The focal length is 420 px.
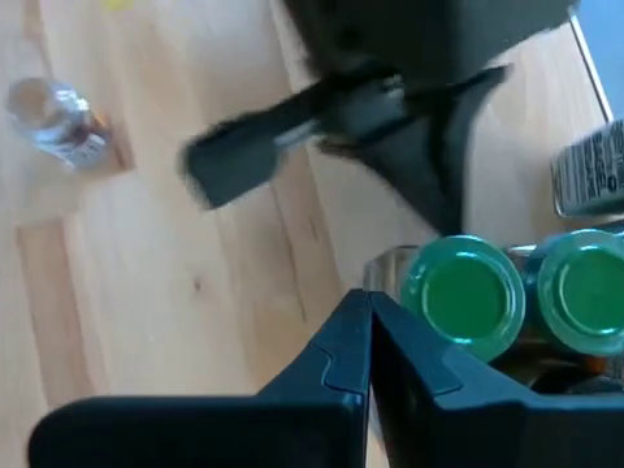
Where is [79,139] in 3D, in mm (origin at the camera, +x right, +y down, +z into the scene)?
(-146, -60, 270)

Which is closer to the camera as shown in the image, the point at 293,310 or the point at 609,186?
the point at 609,186

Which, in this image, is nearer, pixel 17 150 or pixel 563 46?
pixel 563 46

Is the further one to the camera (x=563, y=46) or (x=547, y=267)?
(x=563, y=46)

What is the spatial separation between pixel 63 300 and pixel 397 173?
243 millimetres

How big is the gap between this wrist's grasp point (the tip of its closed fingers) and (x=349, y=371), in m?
0.046

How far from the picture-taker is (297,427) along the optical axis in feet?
0.112

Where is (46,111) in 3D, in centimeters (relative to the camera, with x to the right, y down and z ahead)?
(-15.1, -7.0, 24.4)

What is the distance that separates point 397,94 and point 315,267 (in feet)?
0.524

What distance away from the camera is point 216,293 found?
28.8 centimetres

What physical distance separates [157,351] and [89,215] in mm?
106

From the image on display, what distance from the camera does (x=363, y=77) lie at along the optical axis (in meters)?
0.151

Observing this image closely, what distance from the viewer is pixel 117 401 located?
1.39 inches

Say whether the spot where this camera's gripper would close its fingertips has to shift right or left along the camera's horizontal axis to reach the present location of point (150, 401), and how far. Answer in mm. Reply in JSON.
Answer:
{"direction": "left", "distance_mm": 29}

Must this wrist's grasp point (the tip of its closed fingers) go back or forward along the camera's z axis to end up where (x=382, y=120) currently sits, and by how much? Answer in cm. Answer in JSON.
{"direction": "forward", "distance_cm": 4.7}

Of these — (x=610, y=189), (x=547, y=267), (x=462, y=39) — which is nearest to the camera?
(x=462, y=39)

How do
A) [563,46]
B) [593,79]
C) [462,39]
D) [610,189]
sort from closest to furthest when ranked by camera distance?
[462,39], [610,189], [563,46], [593,79]

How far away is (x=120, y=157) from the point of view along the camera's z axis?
11.84 inches

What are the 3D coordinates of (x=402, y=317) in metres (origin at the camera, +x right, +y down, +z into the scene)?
(0.019, 0.017, 0.086)

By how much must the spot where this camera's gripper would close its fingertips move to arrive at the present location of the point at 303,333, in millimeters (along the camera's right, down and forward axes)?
(-20, 49, 177)

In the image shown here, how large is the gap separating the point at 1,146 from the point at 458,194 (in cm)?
30.8

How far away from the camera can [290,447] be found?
1.38 inches

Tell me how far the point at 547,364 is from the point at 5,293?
1.056ft

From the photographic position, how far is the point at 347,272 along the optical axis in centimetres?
24.8

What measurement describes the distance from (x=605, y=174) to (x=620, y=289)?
9.6cm

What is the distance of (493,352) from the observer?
138 mm

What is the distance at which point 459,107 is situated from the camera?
0.160 metres
